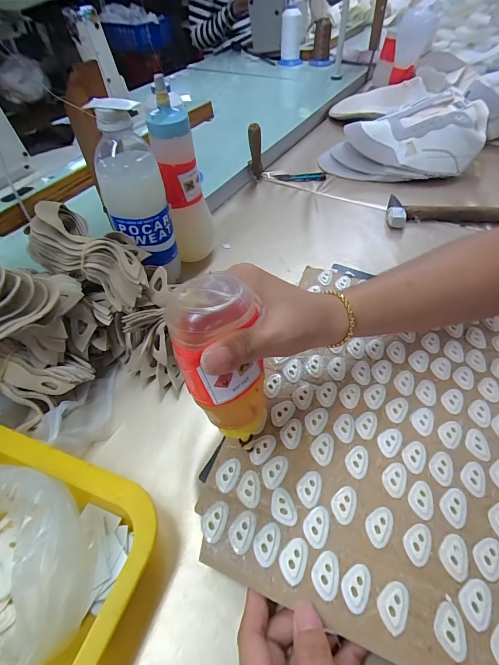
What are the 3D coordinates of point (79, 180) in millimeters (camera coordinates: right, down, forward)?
(-270, -240, 544)

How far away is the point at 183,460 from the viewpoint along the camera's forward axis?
0.988 feet

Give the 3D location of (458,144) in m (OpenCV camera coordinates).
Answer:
(0.350, -0.313, 0.573)

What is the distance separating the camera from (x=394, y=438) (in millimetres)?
281

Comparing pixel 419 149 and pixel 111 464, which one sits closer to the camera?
pixel 111 464

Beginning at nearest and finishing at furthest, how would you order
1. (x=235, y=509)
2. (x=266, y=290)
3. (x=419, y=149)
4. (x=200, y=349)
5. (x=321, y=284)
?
(x=200, y=349)
(x=266, y=290)
(x=235, y=509)
(x=321, y=284)
(x=419, y=149)

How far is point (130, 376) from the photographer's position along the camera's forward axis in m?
0.358

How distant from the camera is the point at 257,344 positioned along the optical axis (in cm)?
19.9

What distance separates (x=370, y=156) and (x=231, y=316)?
22.45 inches

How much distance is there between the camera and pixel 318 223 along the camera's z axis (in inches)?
21.18

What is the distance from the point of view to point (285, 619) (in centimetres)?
21.8

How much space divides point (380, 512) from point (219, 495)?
0.117 metres

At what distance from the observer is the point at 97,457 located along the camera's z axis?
0.303m

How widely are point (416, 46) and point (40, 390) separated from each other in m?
1.101

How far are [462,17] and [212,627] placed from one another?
5.088 feet

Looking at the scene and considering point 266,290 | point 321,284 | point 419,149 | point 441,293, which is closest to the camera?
point 266,290

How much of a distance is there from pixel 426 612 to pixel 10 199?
2.102ft

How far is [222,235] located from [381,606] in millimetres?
451

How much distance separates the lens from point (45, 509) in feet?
0.715

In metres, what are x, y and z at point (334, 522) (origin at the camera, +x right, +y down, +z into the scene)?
(0.060, 0.135, 0.243)

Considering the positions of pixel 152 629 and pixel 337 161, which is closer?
pixel 152 629

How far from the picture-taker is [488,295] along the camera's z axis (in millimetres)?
296

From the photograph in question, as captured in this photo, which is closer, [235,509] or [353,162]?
[235,509]
